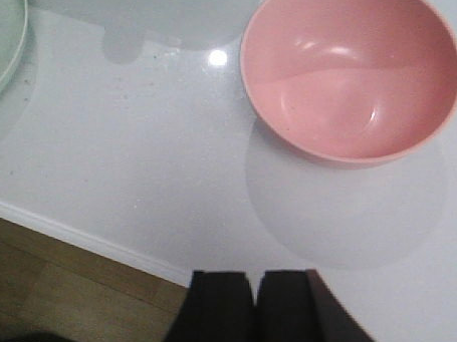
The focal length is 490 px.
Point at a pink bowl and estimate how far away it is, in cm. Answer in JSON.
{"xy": [353, 70], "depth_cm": 34.7}
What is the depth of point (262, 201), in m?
0.329
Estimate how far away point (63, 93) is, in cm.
35.2
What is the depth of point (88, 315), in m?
1.058
